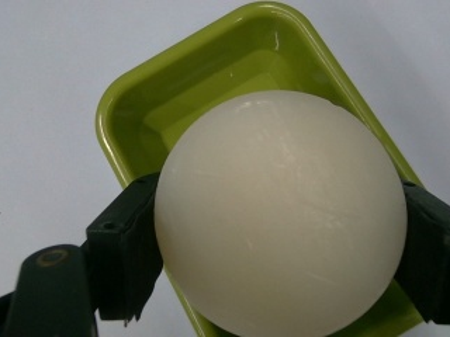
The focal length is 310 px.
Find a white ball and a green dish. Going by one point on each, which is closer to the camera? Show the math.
White ball: at (280, 205), depth ≈ 6.6 cm
Green dish: at (259, 51), depth ≈ 13.6 cm
Comparison: 6.6 < 13.6
Closer to the camera: white ball
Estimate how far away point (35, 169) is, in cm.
15.4
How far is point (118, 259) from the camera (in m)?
0.064
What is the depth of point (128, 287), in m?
0.066
